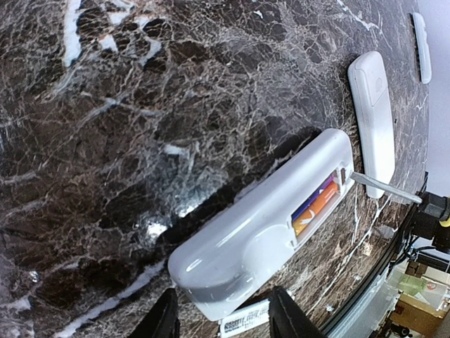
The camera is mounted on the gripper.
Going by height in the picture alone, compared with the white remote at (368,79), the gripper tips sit lower.
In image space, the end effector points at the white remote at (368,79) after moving up.
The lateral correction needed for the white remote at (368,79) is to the right.
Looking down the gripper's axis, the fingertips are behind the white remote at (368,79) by 3.9 inches.
